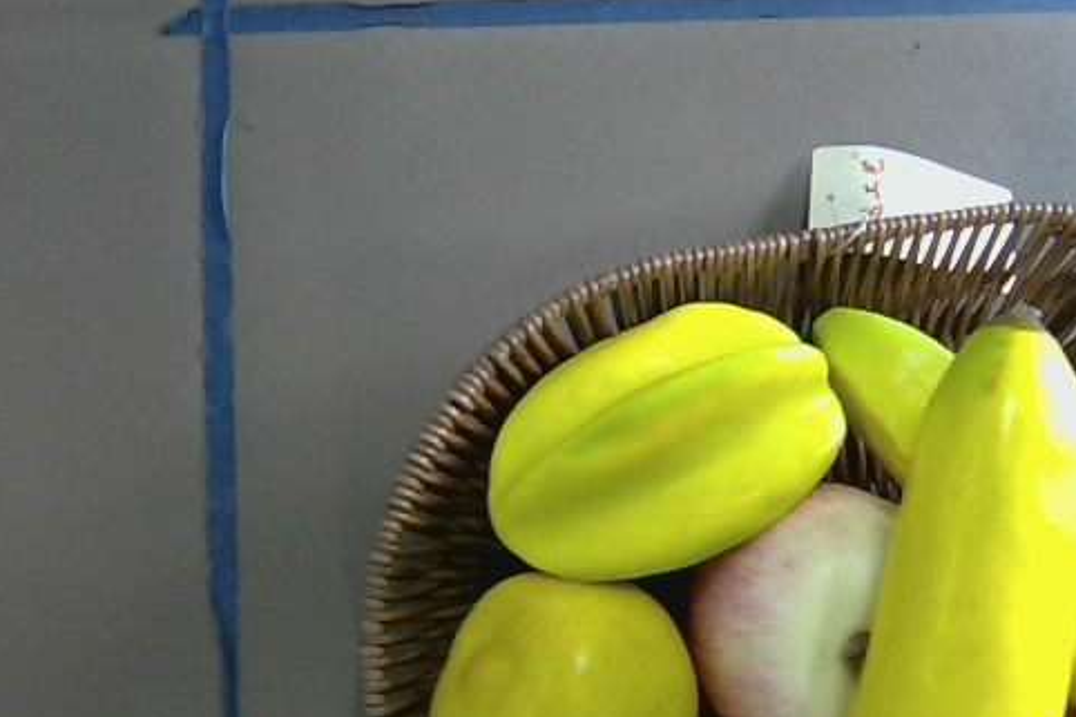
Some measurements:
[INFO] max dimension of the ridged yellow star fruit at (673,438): 4 inches
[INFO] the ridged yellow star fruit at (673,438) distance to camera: 11 inches
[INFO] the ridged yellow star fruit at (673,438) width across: 3 inches
